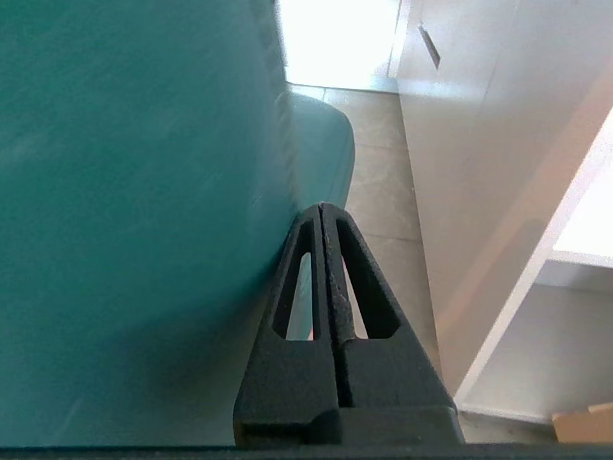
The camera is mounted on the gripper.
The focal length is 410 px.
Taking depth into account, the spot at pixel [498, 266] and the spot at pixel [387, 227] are 27 in apart.
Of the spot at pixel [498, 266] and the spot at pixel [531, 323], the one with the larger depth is the spot at pixel [531, 323].
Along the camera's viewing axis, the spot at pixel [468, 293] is 29 in out.
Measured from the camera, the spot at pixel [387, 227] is 52 in away.
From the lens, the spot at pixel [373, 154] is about 66 in away.
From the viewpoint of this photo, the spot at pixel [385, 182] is 60 in away.
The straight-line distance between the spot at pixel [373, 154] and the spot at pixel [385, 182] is 8 in.
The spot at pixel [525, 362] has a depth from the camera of 31 in.
